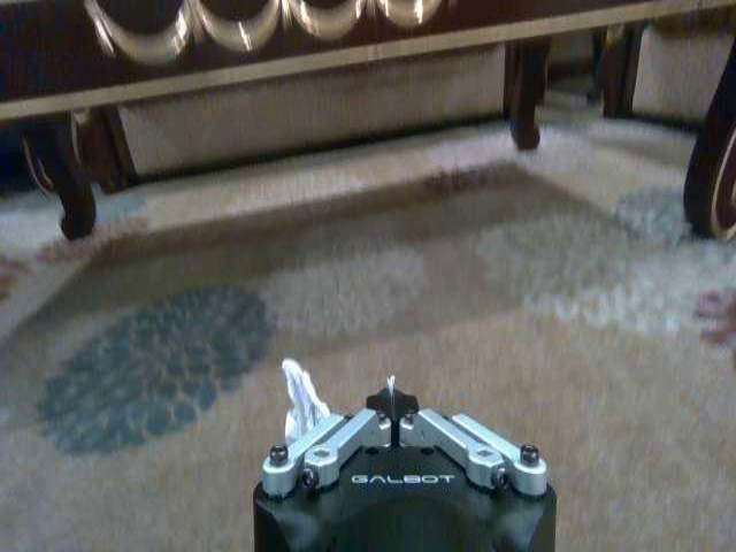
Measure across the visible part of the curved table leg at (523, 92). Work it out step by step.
True span ≈ 9.9 cm
Endpoints: (513, 91), (542, 94)
Apparent span = √((542 − 513)² + (94 − 91)²) = 29 px
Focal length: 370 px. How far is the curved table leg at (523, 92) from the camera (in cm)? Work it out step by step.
Depth = focal length × true span ÷ apparent span = 370 × 9.9 ÷ 29 = 126.3 cm
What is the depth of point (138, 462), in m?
0.457
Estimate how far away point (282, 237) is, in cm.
96.7
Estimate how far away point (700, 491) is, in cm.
35.2
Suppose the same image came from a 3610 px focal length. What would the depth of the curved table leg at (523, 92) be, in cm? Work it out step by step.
Depth = focal length × true span ÷ apparent span = 3610 × 9.9 ÷ 29 = 1232.4 cm
